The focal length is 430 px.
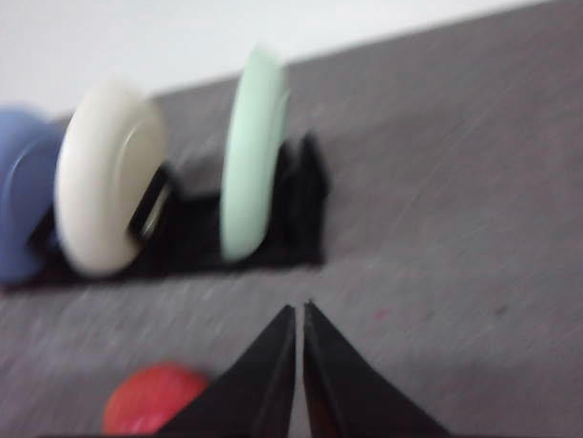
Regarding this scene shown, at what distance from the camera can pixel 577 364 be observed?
0.283m

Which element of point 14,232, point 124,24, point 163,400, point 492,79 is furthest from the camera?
point 124,24

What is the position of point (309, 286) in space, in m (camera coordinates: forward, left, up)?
(0.394, -0.017, -0.062)

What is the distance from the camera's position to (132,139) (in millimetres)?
398

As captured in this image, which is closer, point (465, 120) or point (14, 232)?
point (14, 232)

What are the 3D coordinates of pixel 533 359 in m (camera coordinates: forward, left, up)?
(0.294, -0.165, -0.096)

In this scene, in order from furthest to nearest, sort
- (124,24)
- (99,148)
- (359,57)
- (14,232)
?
(124,24) > (359,57) > (14,232) > (99,148)

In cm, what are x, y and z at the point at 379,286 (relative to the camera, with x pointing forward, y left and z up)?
(37.2, -7.7, -5.8)

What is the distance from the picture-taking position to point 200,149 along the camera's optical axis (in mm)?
620

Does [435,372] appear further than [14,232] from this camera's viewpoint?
No

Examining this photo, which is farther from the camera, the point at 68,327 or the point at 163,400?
the point at 68,327

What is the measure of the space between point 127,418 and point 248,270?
17.5cm

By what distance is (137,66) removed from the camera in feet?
2.557

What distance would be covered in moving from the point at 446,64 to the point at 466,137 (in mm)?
164

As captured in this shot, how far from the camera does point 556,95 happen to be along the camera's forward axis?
1.537 feet

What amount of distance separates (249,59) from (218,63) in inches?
18.59

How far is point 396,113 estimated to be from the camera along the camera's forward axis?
1.753 feet

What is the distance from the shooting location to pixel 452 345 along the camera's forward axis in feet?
1.043

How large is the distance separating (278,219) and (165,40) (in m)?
0.506

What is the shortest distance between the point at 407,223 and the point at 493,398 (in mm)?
171

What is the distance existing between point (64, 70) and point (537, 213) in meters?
0.814

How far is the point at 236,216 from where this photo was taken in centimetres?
31.6

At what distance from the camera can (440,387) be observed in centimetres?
30.0
